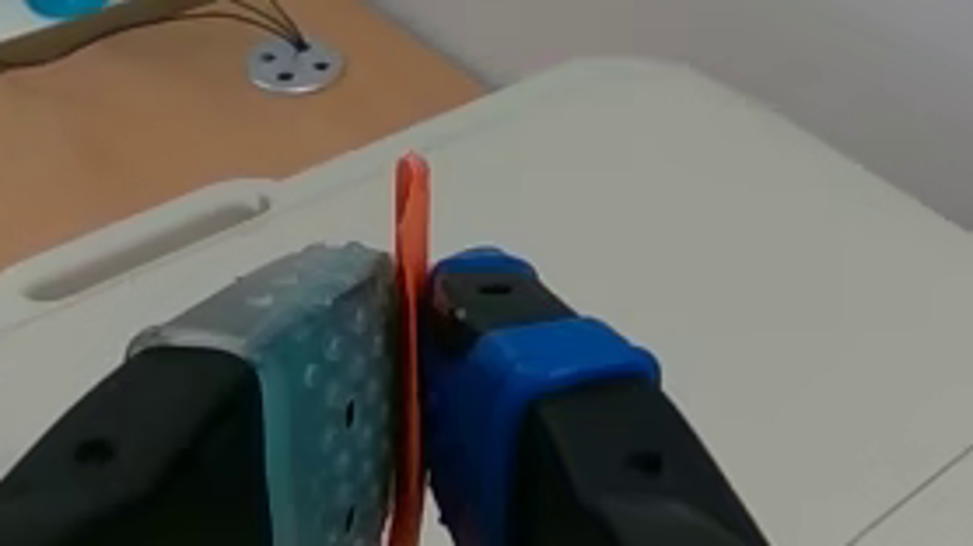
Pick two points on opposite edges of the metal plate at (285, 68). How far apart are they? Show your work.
Real span ≈ 7.0 cm
Opposite edges: (250, 66), (344, 66)
Span in the image = 344 - 250 = 94 px
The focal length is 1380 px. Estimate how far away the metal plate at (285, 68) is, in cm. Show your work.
Distance = focal length × real span / span in the image = 1380 × 7.0 / 94 = 102.8 cm
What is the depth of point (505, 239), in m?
0.555
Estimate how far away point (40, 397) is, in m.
0.474
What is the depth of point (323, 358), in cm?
11.2
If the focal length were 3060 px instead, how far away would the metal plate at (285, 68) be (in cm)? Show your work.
Distance = focal length × real span / span in the image = 3060 × 7.0 / 94 = 227.9 cm
